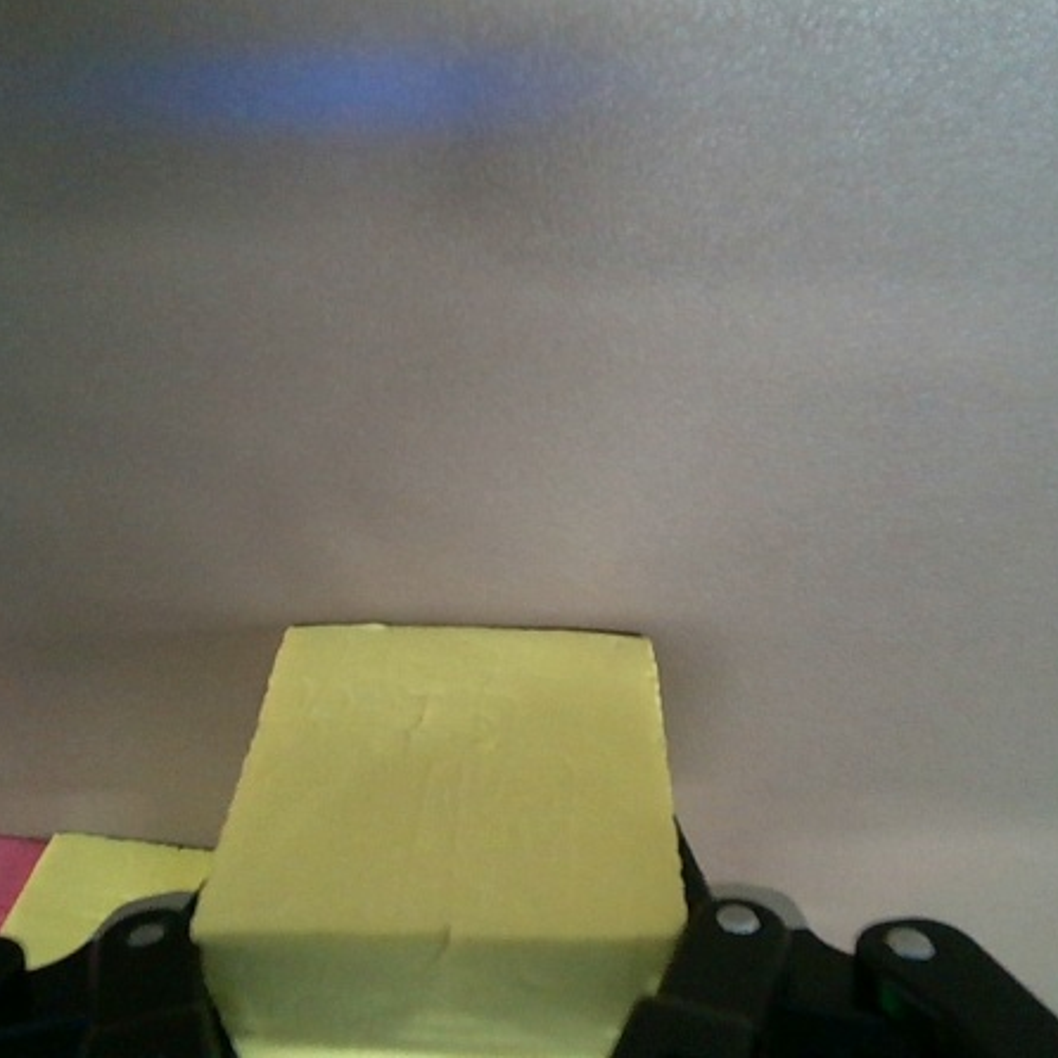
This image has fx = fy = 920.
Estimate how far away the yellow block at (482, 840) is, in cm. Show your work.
True size ≈ 5.8 cm
Endpoints: (218, 842), (674, 839)
Size in the image = √((674 − 218)² + (842 − 839)²) = 456 px
Depth = focal length × true size ÷ size in the image = 920 × 5.8 ÷ 456 = 11.7 cm
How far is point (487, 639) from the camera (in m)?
0.152
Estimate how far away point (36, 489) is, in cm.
14.6
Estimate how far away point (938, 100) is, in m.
0.119
